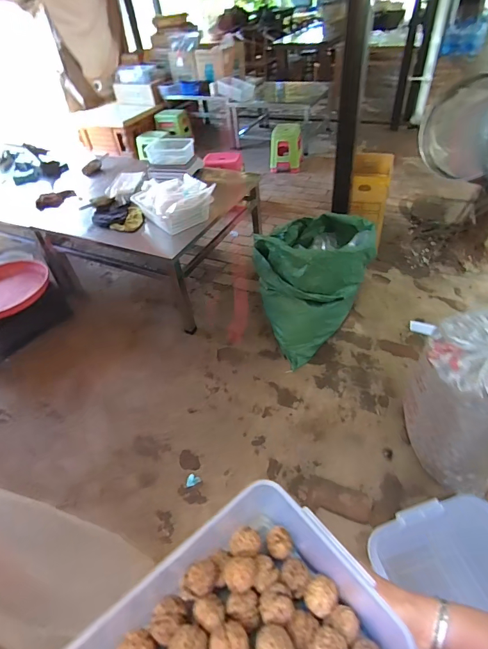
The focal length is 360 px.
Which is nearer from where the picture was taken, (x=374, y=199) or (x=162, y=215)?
(x=162, y=215)

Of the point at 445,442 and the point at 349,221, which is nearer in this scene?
the point at 445,442

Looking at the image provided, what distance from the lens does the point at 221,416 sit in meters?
1.67

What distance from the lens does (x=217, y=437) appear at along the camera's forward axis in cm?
159.4

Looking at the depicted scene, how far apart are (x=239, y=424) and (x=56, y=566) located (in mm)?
869

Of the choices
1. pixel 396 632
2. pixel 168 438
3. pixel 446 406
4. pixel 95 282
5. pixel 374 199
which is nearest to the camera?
pixel 396 632

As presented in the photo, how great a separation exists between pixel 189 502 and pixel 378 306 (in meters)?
1.43

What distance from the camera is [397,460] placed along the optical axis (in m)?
1.47

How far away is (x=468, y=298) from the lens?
79.31 inches

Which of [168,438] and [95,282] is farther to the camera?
[95,282]

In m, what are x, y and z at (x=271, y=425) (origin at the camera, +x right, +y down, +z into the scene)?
(0.125, 0.452, 1.629)

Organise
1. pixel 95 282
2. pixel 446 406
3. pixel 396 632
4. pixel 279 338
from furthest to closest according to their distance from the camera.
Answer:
pixel 95 282, pixel 279 338, pixel 446 406, pixel 396 632

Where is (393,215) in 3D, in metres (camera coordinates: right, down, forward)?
(1.076, -0.791, 2.549)

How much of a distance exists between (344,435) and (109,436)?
104.2 centimetres

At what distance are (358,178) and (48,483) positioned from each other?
2175 millimetres

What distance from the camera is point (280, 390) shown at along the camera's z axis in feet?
5.75

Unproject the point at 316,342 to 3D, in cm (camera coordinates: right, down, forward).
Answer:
(36.2, 8.8, 180.4)

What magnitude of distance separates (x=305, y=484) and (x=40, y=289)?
1.76m

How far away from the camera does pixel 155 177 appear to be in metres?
2.11

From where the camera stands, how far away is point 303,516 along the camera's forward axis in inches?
14.22

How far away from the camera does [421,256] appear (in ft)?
7.67

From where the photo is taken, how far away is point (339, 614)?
0.35m

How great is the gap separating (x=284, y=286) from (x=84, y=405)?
1.12 m
